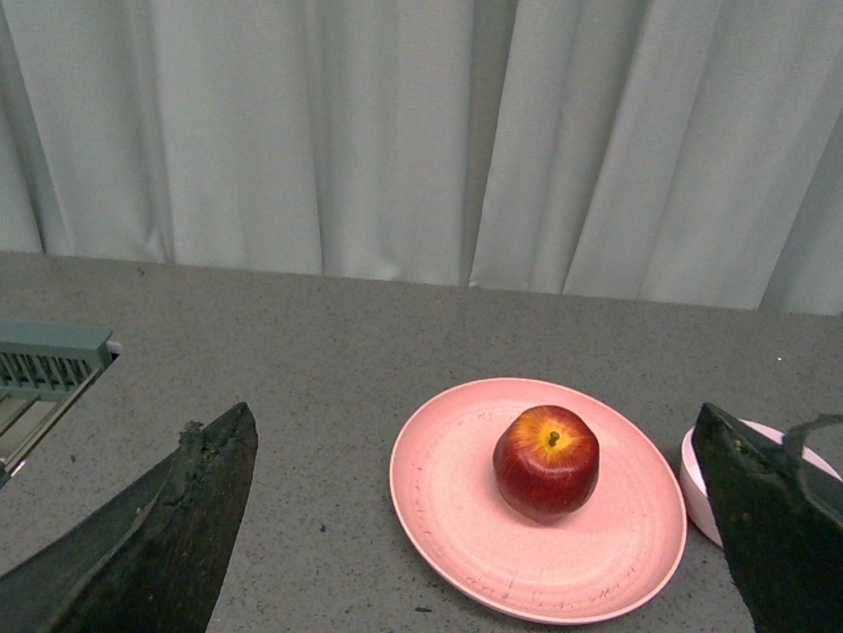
Prompt: Is the plate located at x=589, y=567 less than 26cm away from the gripper tips or not?
Response: No

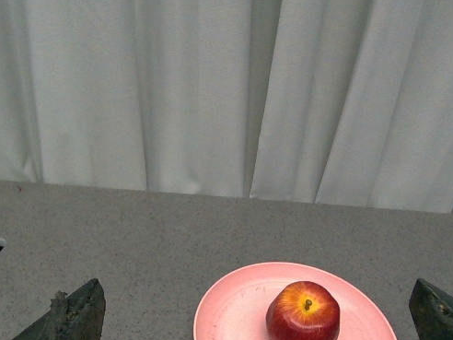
Prompt: Is the apple located at x=303, y=317 less than 70cm away from the gripper tips or not?
Response: Yes

